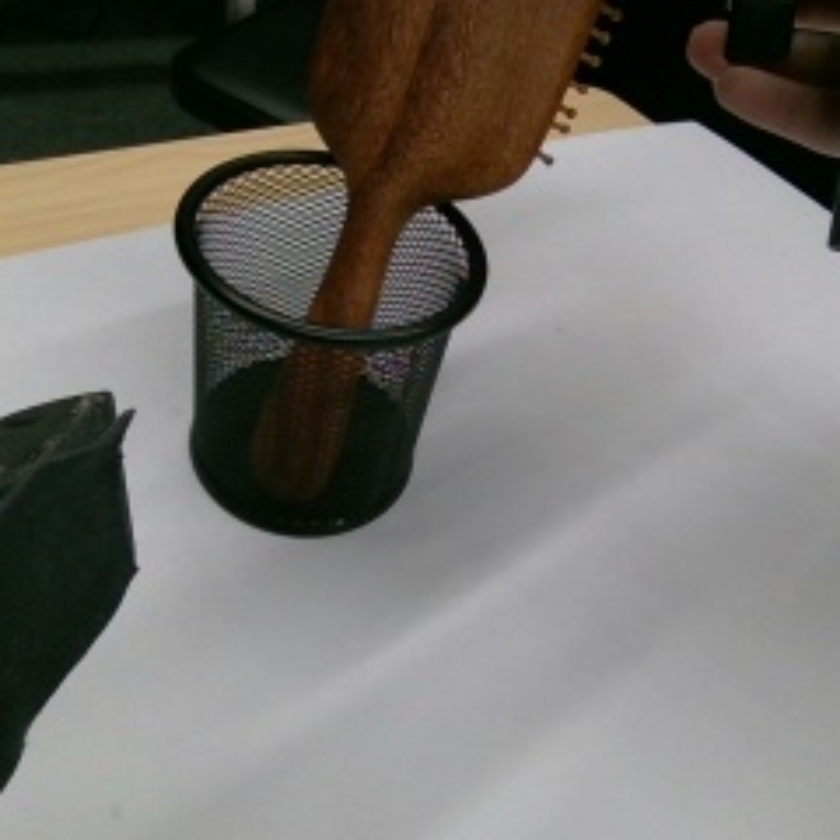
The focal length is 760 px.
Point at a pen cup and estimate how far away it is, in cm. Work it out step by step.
Location: (260, 215)
Edge pixels: (197, 303), (428, 393)
Size in the image = √((428 − 197)² + (393 − 303)²) = 248 px
True size ≈ 7.2 cm
Distance = focal length × true size ÷ size in the image = 760 × 7.2 ÷ 248 = 22.1 cm
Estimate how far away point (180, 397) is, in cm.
29.3
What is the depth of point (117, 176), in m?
0.41
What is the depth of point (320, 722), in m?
0.22
